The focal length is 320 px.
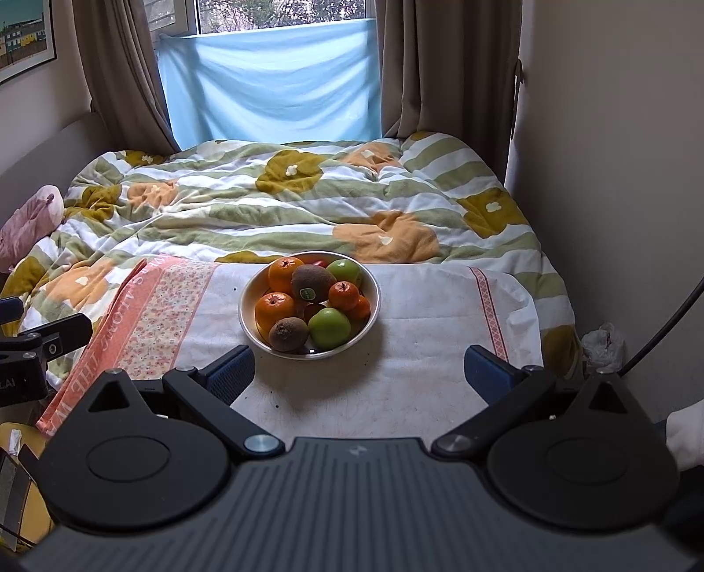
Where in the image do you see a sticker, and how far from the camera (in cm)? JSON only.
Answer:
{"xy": [308, 295], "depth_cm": 43.2}

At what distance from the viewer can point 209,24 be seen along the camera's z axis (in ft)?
3.91

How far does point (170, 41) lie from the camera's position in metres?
1.19

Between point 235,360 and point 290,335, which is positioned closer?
point 235,360

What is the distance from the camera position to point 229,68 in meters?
1.35

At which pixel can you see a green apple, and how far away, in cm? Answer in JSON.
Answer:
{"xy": [329, 328], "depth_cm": 39.4}

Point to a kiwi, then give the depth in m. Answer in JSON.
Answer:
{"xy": [288, 334], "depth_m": 0.375}

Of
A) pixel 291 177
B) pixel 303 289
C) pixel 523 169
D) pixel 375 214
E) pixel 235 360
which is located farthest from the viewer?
pixel 523 169

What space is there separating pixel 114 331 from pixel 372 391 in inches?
17.23

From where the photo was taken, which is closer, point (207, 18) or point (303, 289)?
point (303, 289)

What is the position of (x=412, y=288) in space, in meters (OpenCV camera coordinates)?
(0.089, 0.028, 0.510)

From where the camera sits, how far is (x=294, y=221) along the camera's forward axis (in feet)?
3.16

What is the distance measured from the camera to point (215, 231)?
3.147 feet

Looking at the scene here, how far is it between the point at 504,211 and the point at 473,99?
0.67 m

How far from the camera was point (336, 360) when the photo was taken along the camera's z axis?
417 mm

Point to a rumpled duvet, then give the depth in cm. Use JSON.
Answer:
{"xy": [307, 198], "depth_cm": 101.7}

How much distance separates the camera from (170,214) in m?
0.99

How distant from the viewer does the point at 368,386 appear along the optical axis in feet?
1.27

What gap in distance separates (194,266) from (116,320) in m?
0.18

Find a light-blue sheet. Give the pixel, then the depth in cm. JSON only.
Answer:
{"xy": [273, 83], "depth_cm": 141.7}

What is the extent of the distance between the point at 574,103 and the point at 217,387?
1203 millimetres

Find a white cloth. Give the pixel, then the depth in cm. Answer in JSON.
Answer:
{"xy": [408, 352], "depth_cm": 42.3}

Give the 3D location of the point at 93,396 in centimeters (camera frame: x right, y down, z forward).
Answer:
(-7.0, 3.4, 6.2)
